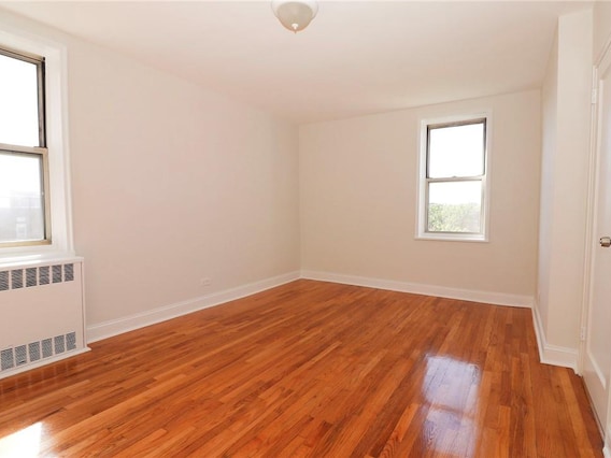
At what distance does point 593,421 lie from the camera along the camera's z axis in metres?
1.88

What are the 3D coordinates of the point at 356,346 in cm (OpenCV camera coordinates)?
(45, 104, 296)

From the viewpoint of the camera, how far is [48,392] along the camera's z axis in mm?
2219

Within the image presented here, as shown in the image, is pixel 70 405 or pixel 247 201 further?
pixel 247 201

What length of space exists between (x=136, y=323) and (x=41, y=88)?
227 centimetres

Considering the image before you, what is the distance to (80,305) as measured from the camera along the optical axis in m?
2.84

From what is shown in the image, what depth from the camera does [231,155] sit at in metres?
4.48

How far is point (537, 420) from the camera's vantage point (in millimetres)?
1892

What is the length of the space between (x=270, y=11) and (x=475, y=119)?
3258mm

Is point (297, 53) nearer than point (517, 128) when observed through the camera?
Yes

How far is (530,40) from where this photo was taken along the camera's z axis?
2848 millimetres

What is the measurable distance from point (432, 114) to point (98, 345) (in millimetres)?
4790

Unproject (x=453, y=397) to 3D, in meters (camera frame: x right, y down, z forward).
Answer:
(0.96, 1.09, 2.16)

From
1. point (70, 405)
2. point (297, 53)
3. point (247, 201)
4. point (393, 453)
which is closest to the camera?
point (393, 453)

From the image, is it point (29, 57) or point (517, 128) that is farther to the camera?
point (517, 128)

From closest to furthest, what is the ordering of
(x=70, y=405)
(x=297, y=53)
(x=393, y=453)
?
(x=393, y=453) → (x=70, y=405) → (x=297, y=53)

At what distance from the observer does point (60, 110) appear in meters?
2.83

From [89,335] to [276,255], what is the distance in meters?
2.84

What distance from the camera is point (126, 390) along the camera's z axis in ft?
7.33

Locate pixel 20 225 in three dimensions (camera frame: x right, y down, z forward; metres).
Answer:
(-2.33, -0.03, 2.75)

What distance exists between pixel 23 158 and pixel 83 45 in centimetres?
111

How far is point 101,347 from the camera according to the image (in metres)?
2.93

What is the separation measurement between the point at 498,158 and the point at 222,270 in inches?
152
